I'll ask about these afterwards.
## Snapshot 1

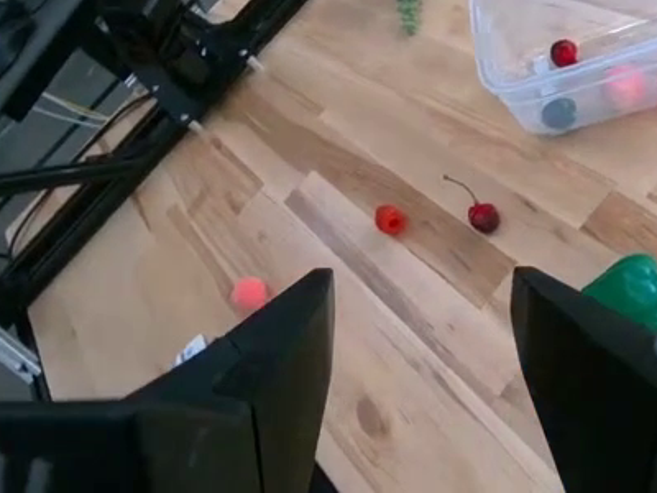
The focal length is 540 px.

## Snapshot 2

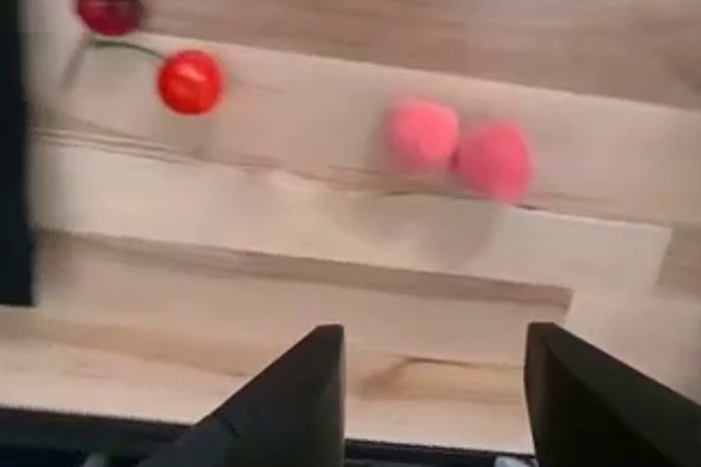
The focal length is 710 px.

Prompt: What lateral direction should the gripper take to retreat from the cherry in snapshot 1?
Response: left

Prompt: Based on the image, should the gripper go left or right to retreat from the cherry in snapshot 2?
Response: right

